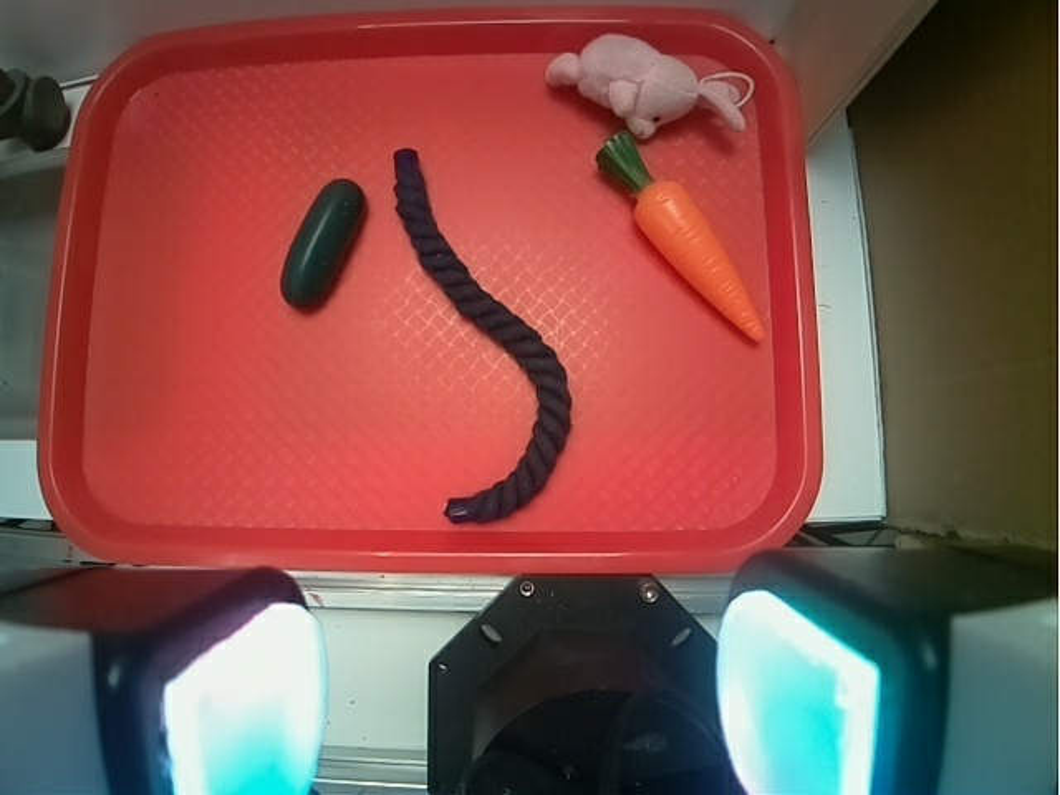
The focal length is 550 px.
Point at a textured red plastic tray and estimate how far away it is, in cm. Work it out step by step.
Pixel: (184, 449)
Edges: (52, 296), (812, 289)
Size in pixels = sqrt((812 - 52)**2 + (296 - 289)**2) = 760 px
Real size ~ 41.9 cm
Depth = focal length * real size / size in pixels = 550 * 41.9 / 760 = 30.3 cm
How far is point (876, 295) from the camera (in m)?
0.289
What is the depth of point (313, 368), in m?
0.295
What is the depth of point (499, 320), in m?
0.285
